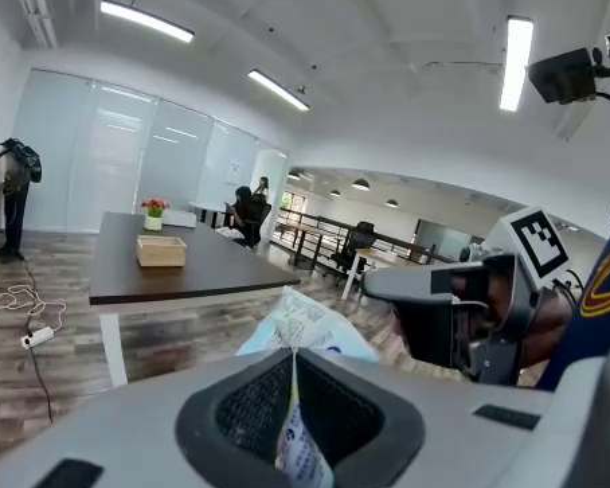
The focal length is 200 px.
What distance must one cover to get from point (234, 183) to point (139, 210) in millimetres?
1880

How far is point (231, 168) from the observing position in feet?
12.396

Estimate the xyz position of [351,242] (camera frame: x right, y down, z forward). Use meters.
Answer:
(0.849, -0.027, 3.676)

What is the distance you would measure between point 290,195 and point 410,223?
3145 mm

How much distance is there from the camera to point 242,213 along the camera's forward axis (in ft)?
8.959

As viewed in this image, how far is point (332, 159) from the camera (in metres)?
4.269

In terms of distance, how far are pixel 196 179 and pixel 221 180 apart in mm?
491

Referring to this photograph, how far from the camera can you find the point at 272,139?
4267 millimetres

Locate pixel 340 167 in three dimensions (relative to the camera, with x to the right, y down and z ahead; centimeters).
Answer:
(76.4, -163.2, 417.0)

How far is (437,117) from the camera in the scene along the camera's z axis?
289.9 centimetres

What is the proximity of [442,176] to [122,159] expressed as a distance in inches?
199.81

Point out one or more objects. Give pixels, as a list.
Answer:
- white-and-blue packet [309, 323]

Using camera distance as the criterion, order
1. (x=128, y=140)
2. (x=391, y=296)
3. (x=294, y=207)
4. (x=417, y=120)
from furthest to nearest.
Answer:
(x=294, y=207) > (x=417, y=120) > (x=128, y=140) > (x=391, y=296)

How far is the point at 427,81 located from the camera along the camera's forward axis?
2.533 metres

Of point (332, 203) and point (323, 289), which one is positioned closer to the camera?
point (323, 289)

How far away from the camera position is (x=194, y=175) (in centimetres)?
325.5

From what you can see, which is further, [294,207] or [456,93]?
[294,207]

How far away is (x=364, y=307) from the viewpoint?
106.02 inches
